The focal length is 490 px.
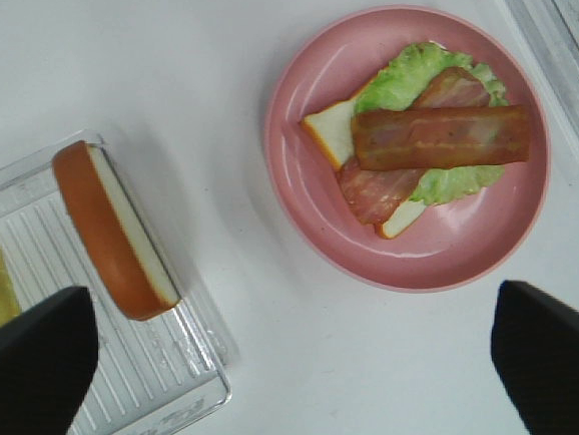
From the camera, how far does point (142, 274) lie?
9.34 inches

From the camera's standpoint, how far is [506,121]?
351 millimetres

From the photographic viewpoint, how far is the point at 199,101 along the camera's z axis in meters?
0.371

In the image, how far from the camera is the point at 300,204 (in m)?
0.364

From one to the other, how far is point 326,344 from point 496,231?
0.500 ft

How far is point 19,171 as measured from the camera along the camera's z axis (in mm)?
361

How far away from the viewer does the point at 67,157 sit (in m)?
0.239

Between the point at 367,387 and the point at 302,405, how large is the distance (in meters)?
0.050

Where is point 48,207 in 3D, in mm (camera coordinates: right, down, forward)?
(-174, -7, 362)

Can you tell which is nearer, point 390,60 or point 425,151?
point 425,151

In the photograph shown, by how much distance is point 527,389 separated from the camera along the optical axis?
109mm

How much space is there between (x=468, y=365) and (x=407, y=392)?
0.168ft

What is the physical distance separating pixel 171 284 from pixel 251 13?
21.3cm

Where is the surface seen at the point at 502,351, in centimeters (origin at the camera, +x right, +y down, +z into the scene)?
(5.0, 3.1, 11.9)

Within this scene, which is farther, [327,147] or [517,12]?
[517,12]

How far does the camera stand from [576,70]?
39.2 cm

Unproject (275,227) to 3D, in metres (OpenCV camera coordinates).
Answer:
(-0.010, 0.007, 0.373)

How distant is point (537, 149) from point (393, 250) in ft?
0.419

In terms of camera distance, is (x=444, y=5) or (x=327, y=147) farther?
(x=444, y=5)

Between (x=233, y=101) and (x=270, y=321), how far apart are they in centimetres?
16.7

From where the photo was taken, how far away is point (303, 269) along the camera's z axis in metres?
0.375
